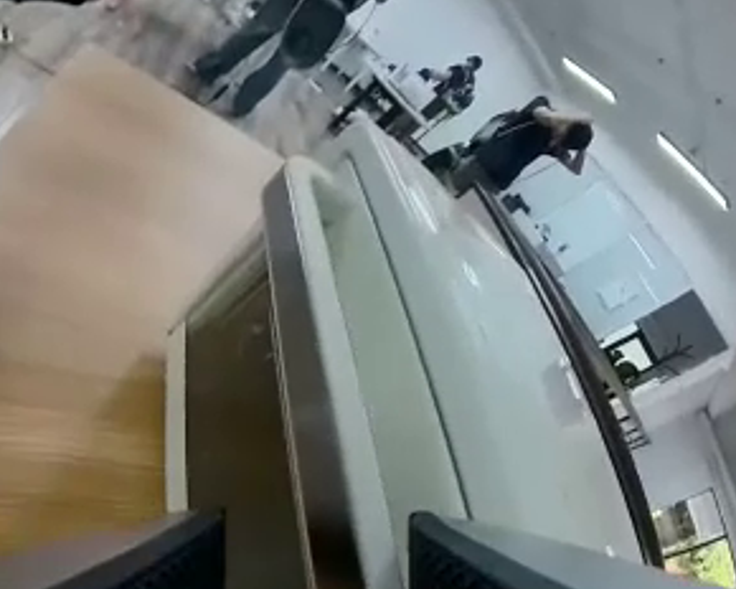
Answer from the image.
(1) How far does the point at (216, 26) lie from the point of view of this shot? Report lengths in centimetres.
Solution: Maybe 316.8 cm.
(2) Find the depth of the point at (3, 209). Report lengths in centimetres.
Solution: It's roughly 26.6 cm from the lens.
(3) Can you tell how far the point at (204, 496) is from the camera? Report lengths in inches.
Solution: Depth: 8.3 in.
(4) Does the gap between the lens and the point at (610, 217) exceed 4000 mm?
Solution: Yep.
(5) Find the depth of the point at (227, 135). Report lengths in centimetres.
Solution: About 65.3 cm from the camera.
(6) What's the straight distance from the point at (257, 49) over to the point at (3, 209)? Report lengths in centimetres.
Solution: That's roughly 252.4 cm.
